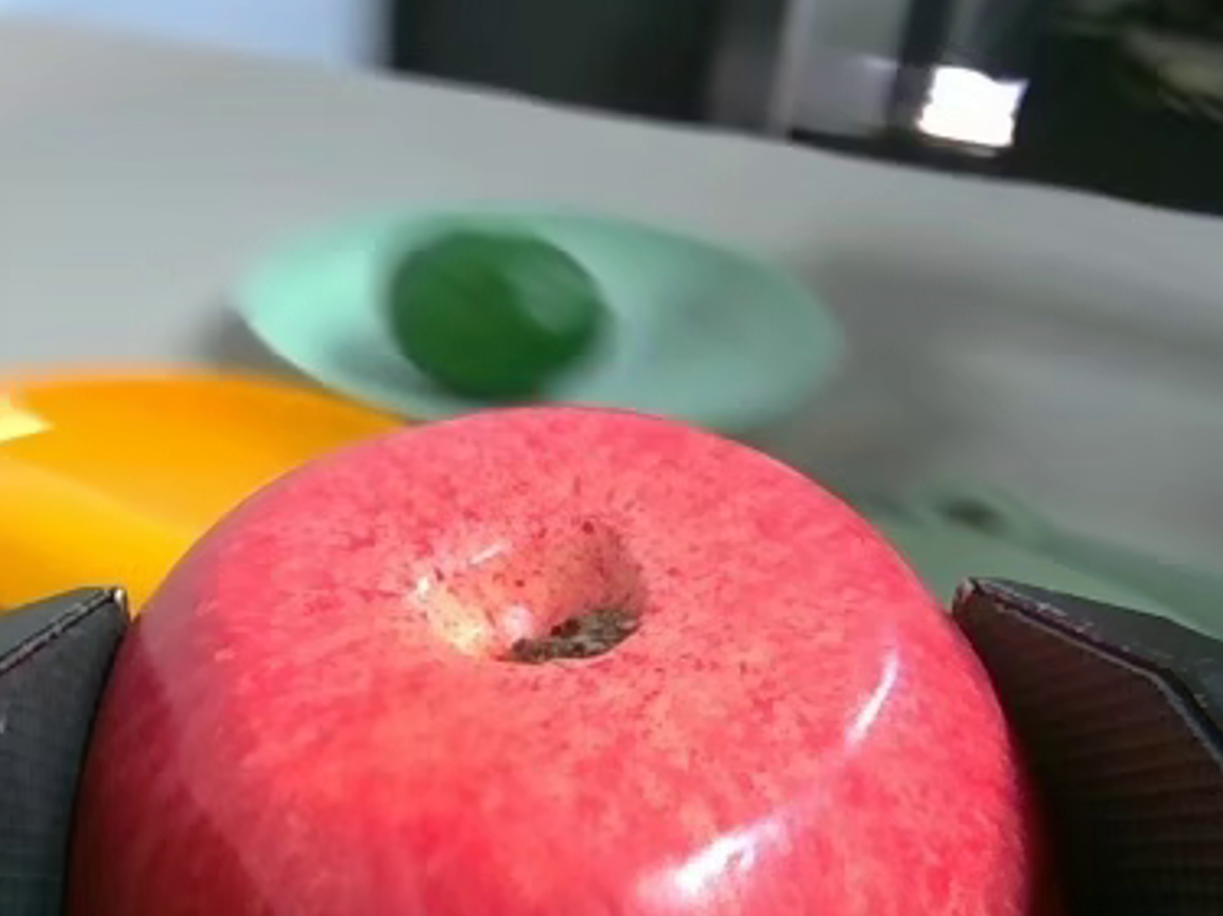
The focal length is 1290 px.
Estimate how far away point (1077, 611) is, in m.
0.086
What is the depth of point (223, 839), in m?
0.073
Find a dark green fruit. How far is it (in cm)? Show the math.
Pixel: (497, 314)
Opposite edges: (389, 314), (608, 314)
Size in pixels = 608 - 389 = 219 px
True size ≈ 6.7 cm
Distance from the camera = focal length * true size / size in pixels = 1290 * 6.7 / 219 = 39.5 cm
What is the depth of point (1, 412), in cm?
34.9
